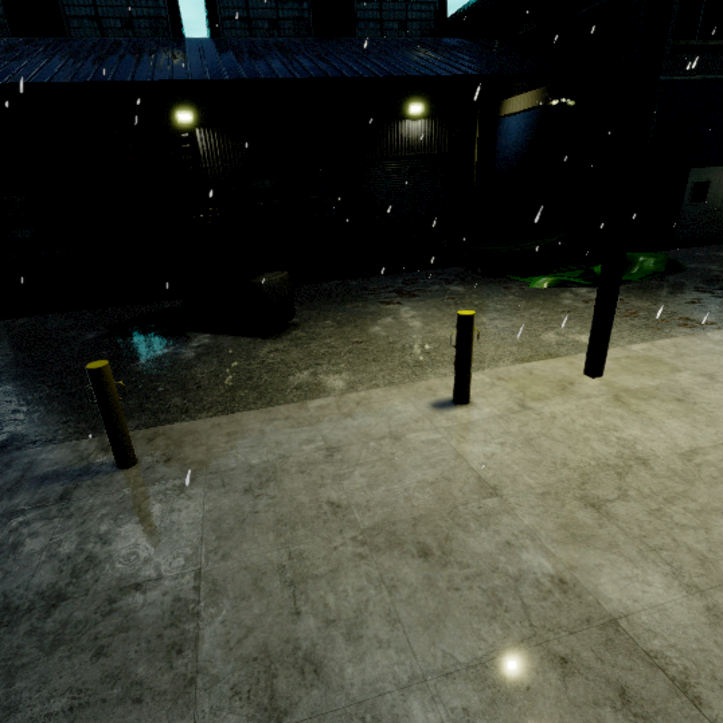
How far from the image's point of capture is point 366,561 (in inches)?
130

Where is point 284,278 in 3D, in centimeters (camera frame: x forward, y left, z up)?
(885, 163, 170)

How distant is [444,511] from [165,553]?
2.36 metres

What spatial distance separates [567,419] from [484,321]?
14.2ft

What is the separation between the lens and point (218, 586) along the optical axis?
309 centimetres

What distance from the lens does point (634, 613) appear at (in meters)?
2.87

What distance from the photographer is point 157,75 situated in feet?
36.6

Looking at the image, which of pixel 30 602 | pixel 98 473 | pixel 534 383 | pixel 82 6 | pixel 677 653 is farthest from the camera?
pixel 82 6

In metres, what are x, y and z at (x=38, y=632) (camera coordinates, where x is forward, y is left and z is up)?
(2.76, 2.21, -1.85)

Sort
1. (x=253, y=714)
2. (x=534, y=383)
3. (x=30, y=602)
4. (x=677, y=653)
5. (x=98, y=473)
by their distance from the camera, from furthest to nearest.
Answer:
(x=534, y=383) → (x=98, y=473) → (x=30, y=602) → (x=677, y=653) → (x=253, y=714)

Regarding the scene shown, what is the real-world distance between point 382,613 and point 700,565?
232 centimetres

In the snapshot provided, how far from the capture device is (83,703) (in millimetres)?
2364

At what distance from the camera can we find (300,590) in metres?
3.05

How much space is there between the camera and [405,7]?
66.0ft

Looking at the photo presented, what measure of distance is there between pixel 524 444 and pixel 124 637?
3961 mm

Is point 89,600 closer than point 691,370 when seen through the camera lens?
Yes

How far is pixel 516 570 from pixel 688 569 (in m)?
1.19

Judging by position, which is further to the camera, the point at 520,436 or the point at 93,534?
the point at 520,436

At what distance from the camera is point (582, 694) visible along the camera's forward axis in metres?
2.43

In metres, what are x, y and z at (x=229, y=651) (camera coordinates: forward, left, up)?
(2.65, 0.84, -1.84)

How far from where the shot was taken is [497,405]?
5.52m

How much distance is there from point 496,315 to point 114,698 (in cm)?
893
